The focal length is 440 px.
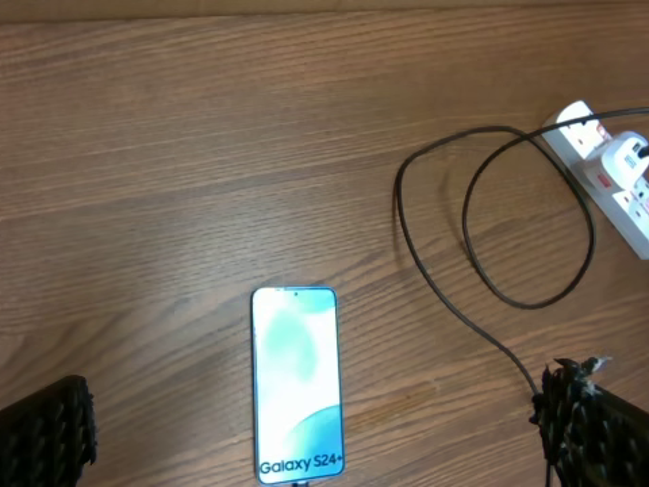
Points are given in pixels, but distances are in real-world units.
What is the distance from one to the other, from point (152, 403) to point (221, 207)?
0.170 metres

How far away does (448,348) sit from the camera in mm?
433

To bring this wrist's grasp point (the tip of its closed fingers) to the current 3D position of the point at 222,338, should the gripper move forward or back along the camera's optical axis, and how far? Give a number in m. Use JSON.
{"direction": "forward", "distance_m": 0.269}

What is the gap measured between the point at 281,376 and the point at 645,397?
0.424m

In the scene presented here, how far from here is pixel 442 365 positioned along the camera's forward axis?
1.403 ft

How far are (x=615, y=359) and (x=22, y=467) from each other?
0.578 metres

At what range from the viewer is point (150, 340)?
1.133ft

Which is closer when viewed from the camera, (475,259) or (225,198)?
(225,198)

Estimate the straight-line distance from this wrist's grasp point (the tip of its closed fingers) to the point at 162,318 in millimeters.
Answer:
287

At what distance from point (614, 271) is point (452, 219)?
222 millimetres

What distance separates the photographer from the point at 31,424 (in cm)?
7.0

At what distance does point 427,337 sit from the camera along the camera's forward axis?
428 mm

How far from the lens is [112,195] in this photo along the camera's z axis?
0.355 meters

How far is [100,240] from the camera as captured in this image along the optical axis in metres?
0.346

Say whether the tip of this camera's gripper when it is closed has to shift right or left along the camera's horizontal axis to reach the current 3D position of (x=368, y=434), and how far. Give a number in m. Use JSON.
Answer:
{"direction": "right", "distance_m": 0.044}

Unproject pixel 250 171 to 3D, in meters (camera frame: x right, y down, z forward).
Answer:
(-0.067, -0.066, 0.399)

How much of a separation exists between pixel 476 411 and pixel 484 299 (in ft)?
0.362

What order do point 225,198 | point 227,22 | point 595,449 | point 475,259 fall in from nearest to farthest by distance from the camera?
1. point 595,449
2. point 225,198
3. point 227,22
4. point 475,259

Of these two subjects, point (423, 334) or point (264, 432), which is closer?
point (264, 432)

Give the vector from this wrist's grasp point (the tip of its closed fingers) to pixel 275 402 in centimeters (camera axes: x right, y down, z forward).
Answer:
(-3.6, 9.8, 26.6)

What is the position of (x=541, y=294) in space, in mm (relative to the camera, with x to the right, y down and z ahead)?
(234, 55, 482)

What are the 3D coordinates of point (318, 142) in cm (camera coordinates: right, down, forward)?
(-0.6, -9.8, 42.6)

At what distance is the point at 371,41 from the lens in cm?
46.8

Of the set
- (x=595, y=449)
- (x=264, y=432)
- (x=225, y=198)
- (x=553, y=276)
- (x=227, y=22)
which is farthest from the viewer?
(x=553, y=276)

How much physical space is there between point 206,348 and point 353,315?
134 mm

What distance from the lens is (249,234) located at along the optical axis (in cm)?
38.7
